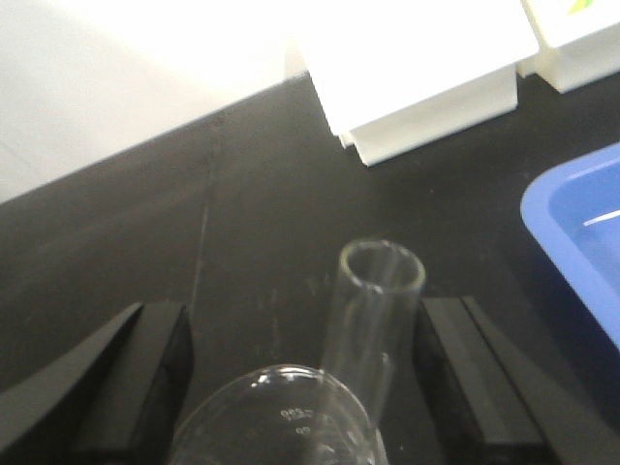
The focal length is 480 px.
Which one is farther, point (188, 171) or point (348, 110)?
point (188, 171)

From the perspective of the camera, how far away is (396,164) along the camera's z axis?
0.394 m

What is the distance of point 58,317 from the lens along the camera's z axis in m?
0.434

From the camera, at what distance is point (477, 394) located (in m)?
0.079

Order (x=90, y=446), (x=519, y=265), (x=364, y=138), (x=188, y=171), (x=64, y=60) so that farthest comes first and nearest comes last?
(x=64, y=60) → (x=188, y=171) → (x=364, y=138) → (x=519, y=265) → (x=90, y=446)

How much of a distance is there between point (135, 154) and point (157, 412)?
0.616 meters

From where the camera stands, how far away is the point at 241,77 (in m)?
0.618

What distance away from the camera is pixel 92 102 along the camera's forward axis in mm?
625

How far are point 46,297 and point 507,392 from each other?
48.4cm

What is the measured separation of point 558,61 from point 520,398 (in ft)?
1.132

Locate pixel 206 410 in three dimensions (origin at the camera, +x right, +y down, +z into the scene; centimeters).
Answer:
(-3.3, 7.2, 17.2)

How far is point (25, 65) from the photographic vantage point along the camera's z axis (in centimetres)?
59.3

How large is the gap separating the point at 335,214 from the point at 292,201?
0.178 ft

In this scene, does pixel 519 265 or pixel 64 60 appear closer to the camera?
pixel 519 265

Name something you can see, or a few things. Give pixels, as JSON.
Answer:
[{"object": "clear round-bodied glass flask", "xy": [373, 310]}]

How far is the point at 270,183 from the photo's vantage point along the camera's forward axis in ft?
1.493

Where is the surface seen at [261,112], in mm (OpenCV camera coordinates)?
(-47, -121, 587)

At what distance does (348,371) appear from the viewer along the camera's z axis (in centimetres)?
12.2
